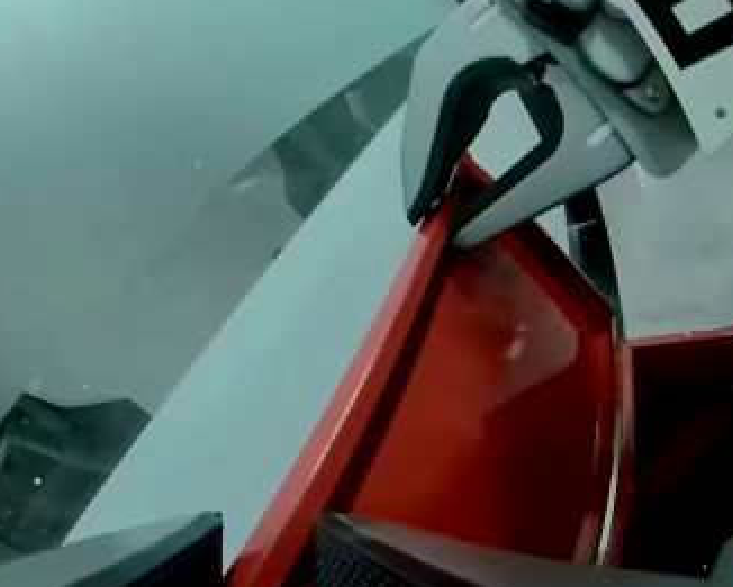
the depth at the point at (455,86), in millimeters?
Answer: 150 millimeters
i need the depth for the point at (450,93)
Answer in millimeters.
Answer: 152 millimeters
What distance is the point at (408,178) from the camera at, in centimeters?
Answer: 18 centimeters
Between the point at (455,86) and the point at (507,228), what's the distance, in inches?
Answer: 3 inches
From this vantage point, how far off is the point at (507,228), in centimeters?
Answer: 17 centimeters
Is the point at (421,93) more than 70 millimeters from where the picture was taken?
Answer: yes
